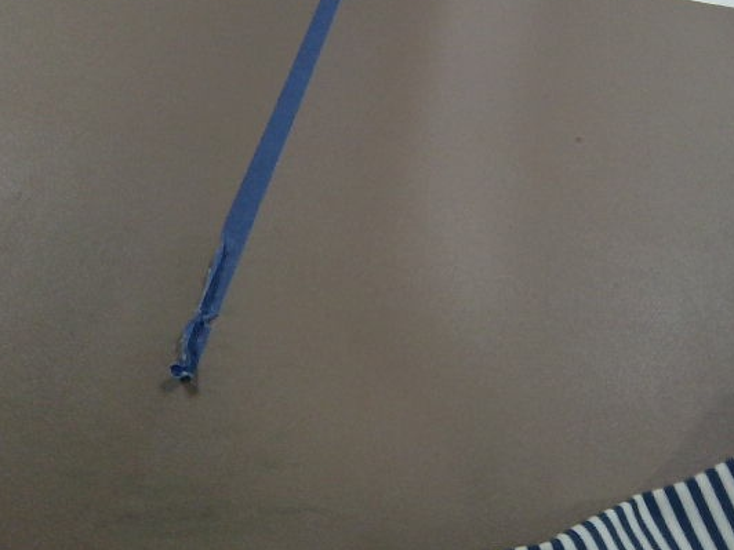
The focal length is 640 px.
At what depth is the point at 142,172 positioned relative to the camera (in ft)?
0.798

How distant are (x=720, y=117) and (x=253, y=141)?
0.198 meters

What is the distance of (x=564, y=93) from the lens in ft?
0.903

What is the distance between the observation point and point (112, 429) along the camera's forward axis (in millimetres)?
190

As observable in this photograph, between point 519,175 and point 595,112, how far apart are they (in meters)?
0.053

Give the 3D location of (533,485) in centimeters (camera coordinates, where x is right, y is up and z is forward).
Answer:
(4.8, -6.1, 18.4)

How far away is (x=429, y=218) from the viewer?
0.236 metres

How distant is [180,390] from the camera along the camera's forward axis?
0.646 feet

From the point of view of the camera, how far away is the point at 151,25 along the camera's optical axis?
0.290 meters

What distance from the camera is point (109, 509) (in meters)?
0.178

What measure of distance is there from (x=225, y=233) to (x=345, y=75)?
9.5 cm

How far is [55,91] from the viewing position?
0.869ft

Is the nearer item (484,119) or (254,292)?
(254,292)

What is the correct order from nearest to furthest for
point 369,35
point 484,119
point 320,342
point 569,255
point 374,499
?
point 374,499, point 320,342, point 569,255, point 484,119, point 369,35

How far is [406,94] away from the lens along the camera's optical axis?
27.1cm

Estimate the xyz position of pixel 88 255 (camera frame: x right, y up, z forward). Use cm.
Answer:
(-9.5, 0.7, 22.2)

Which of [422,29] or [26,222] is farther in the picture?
[422,29]

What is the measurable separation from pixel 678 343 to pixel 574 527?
0.241 feet

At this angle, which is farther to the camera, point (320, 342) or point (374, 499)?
point (320, 342)

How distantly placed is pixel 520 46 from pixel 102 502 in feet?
0.812

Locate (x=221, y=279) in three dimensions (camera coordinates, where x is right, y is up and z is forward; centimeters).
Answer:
(-4.9, -0.1, 21.9)

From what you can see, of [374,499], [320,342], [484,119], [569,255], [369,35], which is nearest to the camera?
[374,499]

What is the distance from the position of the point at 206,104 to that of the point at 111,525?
6.44 inches
